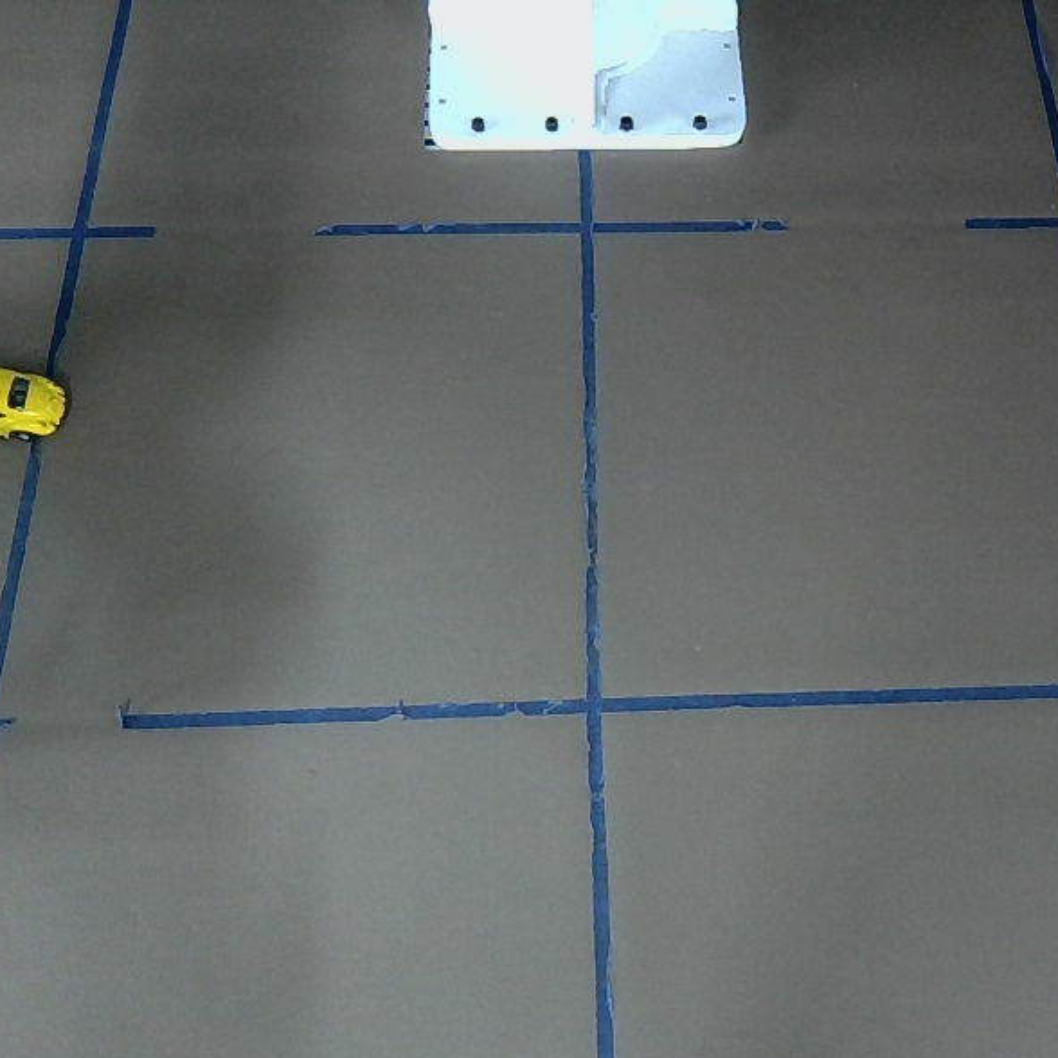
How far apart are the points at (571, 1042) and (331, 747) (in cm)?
24.3
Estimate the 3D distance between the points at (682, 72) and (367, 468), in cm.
44.2
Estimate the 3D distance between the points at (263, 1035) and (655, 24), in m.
0.827
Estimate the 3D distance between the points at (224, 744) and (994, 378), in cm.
61.7
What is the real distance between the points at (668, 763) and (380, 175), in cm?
54.2
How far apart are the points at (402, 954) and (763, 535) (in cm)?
36.9
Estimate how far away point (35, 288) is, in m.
0.955
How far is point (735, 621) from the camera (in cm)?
86.7
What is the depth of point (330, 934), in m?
0.770
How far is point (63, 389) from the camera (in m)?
0.908
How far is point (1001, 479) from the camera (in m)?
0.920
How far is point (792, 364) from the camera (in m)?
0.955
